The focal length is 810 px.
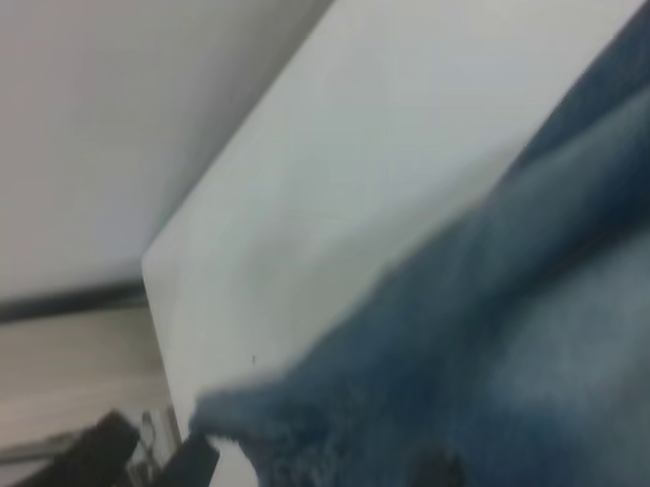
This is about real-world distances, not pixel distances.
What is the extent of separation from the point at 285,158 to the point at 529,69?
0.229 meters

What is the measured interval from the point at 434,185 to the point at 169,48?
0.654ft

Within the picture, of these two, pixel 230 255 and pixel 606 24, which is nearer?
pixel 606 24

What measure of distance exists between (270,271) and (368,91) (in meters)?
0.196

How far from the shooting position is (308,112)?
464mm

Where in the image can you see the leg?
(623, 329)

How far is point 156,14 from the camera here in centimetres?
44.6

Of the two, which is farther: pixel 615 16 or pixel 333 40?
pixel 333 40

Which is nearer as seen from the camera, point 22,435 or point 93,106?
point 93,106

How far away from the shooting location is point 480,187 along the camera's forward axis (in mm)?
332

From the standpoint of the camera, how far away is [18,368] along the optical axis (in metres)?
0.936

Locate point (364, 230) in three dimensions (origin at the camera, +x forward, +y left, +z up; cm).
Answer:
(42.7, -2.1, 0.7)

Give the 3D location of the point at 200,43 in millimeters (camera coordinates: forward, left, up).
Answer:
(479, 71, 115)

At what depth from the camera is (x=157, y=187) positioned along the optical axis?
69.2cm

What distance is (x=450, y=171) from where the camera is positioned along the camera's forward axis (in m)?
0.349

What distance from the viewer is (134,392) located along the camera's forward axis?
0.997m

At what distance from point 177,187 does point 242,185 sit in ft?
0.454

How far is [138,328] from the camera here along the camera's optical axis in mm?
1013
